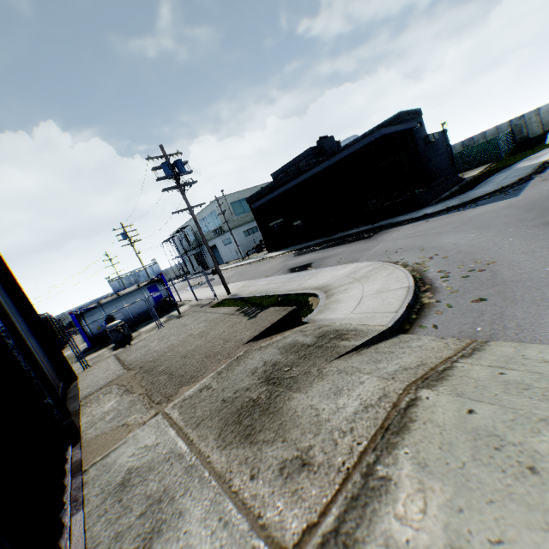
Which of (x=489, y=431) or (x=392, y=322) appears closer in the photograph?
(x=489, y=431)

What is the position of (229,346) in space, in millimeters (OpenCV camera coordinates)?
(-1229, 1977, 7488)

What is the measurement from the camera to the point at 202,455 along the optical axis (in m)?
3.86

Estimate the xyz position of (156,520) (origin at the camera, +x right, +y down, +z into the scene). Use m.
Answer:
(-1.36, 2.83, 3.16)

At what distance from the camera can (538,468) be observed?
2.17 meters

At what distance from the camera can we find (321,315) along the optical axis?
834cm

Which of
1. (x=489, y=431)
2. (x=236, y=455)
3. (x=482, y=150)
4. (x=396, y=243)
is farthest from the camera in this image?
(x=482, y=150)

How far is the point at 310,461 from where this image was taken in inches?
121

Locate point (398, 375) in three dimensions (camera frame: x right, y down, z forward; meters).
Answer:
(1.76, 1.43, 3.90)

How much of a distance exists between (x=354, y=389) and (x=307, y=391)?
0.76 m

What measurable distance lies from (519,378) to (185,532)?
4136mm

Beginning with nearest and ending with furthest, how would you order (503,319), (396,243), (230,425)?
1. (230,425)
2. (503,319)
3. (396,243)

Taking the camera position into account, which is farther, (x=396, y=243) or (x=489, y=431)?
(x=396, y=243)

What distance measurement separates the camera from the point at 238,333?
8258 millimetres

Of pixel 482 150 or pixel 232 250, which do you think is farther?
pixel 232 250

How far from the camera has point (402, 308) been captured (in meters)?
6.66

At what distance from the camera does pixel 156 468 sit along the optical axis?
4.00 meters

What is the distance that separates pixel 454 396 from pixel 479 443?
0.62m

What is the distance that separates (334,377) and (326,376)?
5.9 inches

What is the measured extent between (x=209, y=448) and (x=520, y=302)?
20.5ft

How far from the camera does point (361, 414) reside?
11.2ft

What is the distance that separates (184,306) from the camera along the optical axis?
21.1 meters

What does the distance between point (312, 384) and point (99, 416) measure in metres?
5.55
